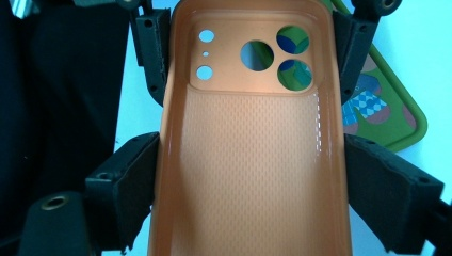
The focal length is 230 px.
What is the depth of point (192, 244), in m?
0.079
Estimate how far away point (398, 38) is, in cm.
17.9
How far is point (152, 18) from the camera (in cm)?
7.6
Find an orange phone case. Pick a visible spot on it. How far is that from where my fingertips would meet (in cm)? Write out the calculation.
Where the fingertips would meet: pixel (244, 141), depth: about 11.2 cm
Orange phone case: pixel (252, 186), depth: about 8.5 cm
Ahead = object depth - fingertip depth = 8.5 - 11.2 = -2.7 cm
Right of the fingertips: about 0.1 cm
Down from the fingertips: about 1.5 cm
Total distance = sqrt(ahead^2 + right^2 + down^2) = sqrt((-2.7)^2 + 0.1^2 + 1.5^2) = 3.1 cm
